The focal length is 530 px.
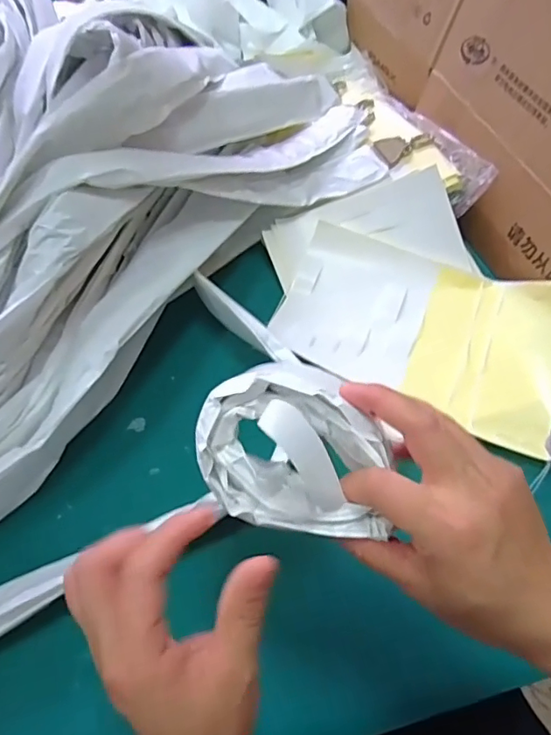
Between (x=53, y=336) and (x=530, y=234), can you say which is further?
(x=530, y=234)

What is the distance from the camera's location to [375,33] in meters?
0.710

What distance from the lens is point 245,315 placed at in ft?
1.580

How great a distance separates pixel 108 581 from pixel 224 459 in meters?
0.079

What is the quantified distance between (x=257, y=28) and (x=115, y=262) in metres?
0.463

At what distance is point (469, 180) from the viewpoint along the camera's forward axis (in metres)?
0.582

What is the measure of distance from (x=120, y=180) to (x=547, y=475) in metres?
0.450

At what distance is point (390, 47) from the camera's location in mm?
693

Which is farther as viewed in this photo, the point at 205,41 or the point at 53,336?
the point at 205,41

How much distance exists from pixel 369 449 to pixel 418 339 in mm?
291

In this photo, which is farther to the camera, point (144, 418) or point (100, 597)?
point (144, 418)

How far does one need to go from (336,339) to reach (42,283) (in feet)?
0.872

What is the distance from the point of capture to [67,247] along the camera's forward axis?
1.384ft

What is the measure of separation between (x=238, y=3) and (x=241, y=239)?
1.374 feet

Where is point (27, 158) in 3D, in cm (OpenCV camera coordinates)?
(-19.7, -16.6, 42.1)

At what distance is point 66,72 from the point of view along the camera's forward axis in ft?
1.794

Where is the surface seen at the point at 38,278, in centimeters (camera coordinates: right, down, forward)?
(-18.6, -7.0, 41.6)

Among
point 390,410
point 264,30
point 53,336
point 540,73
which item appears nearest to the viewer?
point 390,410

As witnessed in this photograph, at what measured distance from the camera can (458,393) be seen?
493 millimetres

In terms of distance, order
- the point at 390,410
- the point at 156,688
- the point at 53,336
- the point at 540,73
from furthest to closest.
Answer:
1. the point at 540,73
2. the point at 53,336
3. the point at 390,410
4. the point at 156,688

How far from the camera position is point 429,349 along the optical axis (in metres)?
0.520

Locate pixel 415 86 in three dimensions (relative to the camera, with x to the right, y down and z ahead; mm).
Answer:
(176, -352, 662)

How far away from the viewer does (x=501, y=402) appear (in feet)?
1.572
